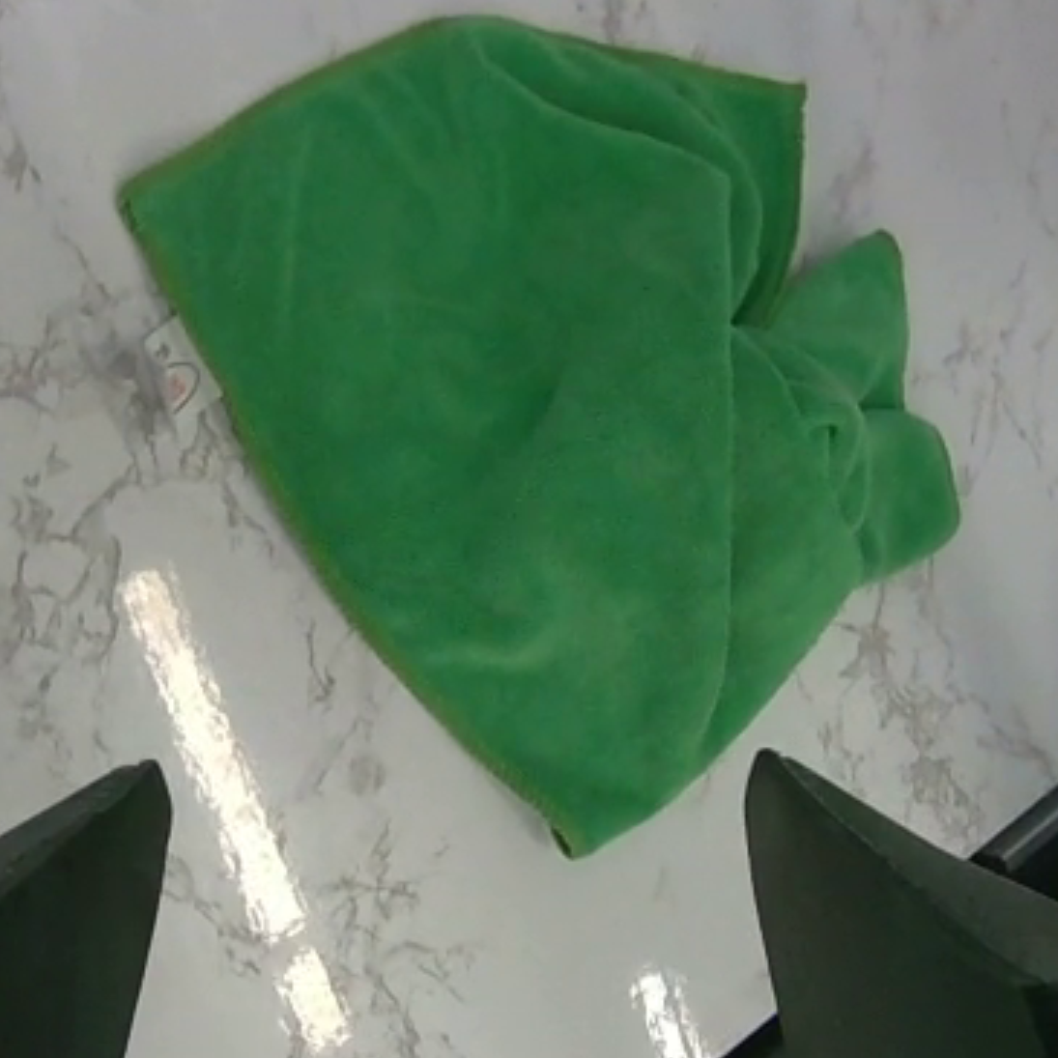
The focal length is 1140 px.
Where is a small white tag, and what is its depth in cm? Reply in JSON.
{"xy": [192, 386], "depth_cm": 31.3}
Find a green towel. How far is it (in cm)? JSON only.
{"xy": [592, 465], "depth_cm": 34.5}
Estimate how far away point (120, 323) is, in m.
0.302
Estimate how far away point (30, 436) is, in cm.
29.2
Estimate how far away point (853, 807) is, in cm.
12.2
